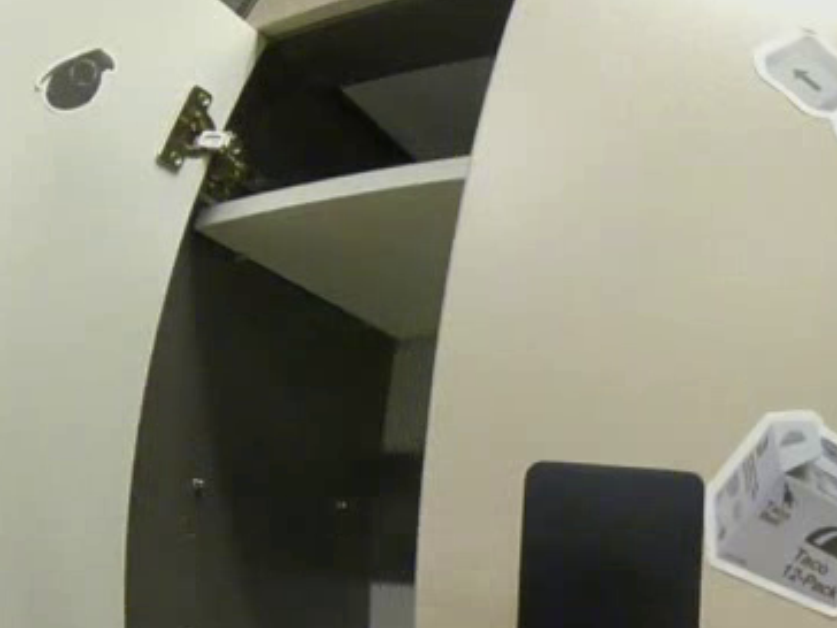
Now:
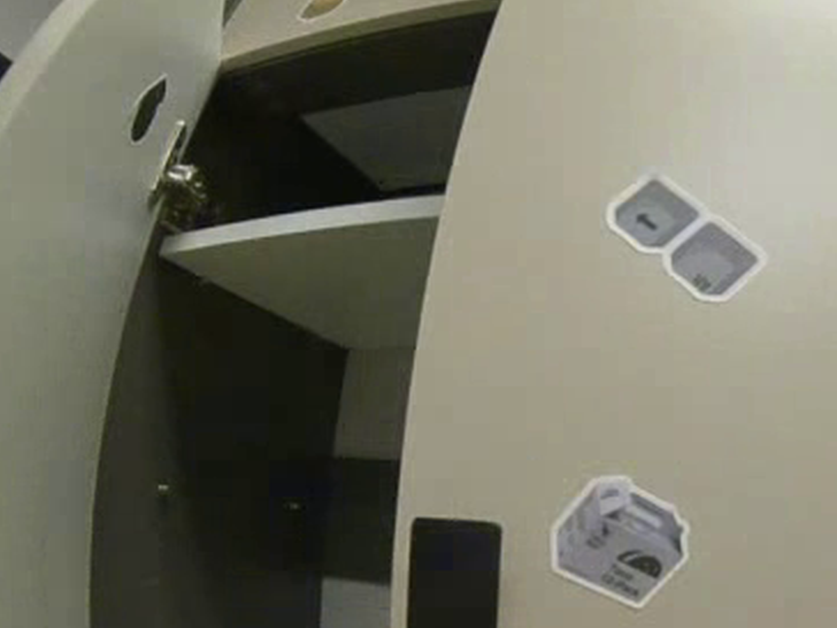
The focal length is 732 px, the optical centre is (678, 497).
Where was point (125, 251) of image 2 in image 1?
[161, 223]
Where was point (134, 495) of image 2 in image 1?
[164, 488]
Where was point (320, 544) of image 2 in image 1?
[368, 545]
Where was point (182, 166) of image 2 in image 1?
[218, 134]
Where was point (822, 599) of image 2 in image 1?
out of view
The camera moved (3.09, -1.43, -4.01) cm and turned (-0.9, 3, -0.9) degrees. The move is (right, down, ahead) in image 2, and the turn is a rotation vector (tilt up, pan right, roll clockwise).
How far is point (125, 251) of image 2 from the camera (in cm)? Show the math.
Match in image 1: (161, 223)
Lens distortion: too large to triangulate
Estimated depth ≈ 32.1 cm
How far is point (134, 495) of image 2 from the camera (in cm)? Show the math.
Match in image 1: (164, 488)
Lens distortion: too large to triangulate
Estimated depth ≈ 36.7 cm
